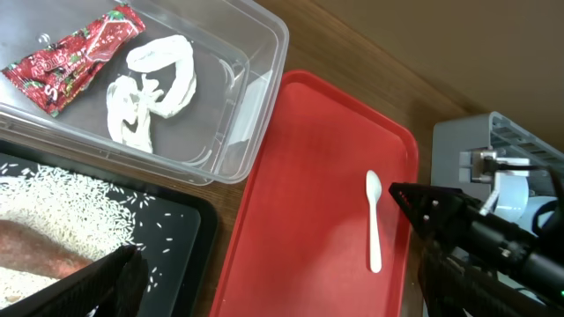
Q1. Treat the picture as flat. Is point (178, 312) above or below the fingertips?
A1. Point (178, 312) appears below the fingertips in the picture.

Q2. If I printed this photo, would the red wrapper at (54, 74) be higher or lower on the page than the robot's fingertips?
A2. In the photo, the red wrapper at (54, 74) appears higher than the robot's fingertips.

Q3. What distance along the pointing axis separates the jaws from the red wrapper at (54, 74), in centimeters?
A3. 21.1 centimeters more.

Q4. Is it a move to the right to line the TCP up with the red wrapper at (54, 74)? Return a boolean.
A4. false

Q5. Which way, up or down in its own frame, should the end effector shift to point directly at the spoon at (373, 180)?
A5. To aim directly at the spoon at (373, 180), the end effector must shift, in its own frame, down.

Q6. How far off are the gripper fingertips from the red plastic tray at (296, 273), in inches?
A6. The fingertips are 12.2 inches from the red plastic tray at (296, 273).

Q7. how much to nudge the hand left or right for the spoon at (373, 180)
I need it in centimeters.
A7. Roughly 14.6 centimeters to the right.

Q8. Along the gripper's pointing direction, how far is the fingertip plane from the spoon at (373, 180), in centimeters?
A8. That'd be 32.8 centimeters.

